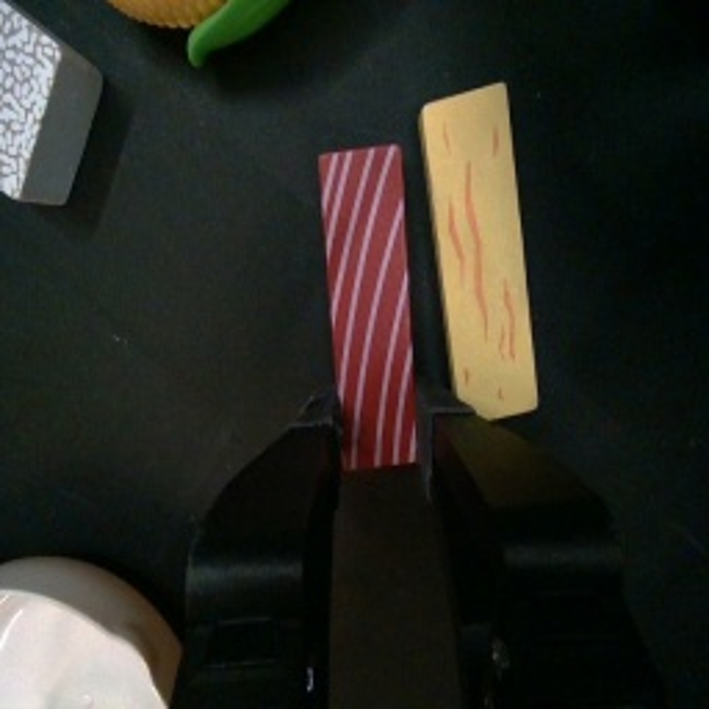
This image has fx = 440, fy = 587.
- Compared to the surface at (203, 607), how much farther from the lens is the surface at (51, 37)?
- Around 1.8 in, I think.
- Compared to the surface at (591, 516), how much farther from the lens is the surface at (347, 610)?
- Around 3.1 in, I think.
- Compared to the surface at (502, 472), how much farther from the lens is the surface at (294, 394)?
- Around 2.2 in, I think.
- Distance of the surface at (198, 513) from the lens?
- Around 6.0 in.
- How far is the surface at (347, 610) away from the surface at (198, 513)?
- 2.3 in or so.
